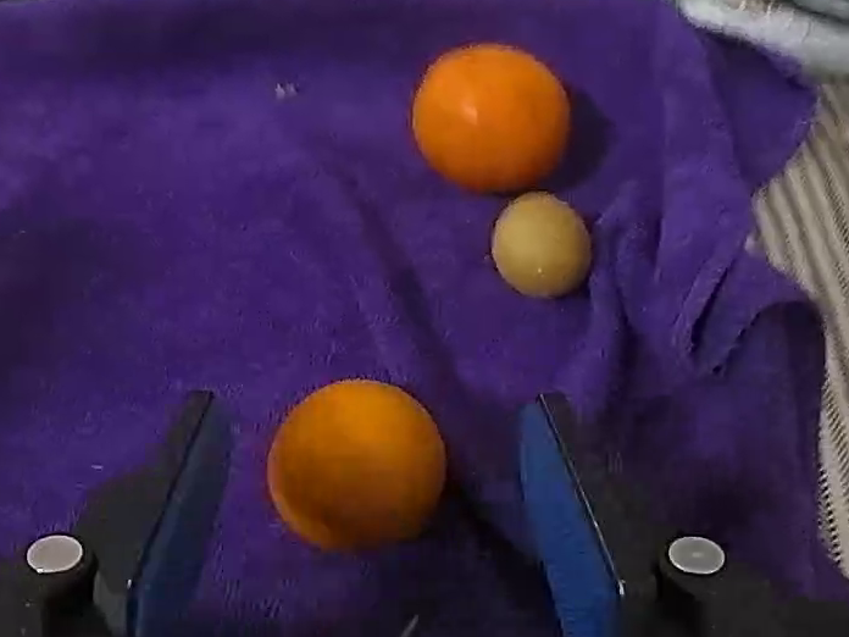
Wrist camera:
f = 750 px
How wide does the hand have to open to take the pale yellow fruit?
2.4 cm, roughly.
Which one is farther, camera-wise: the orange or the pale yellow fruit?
It would be the pale yellow fruit.
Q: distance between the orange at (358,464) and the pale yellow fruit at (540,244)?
Straight line: 7.0 cm.
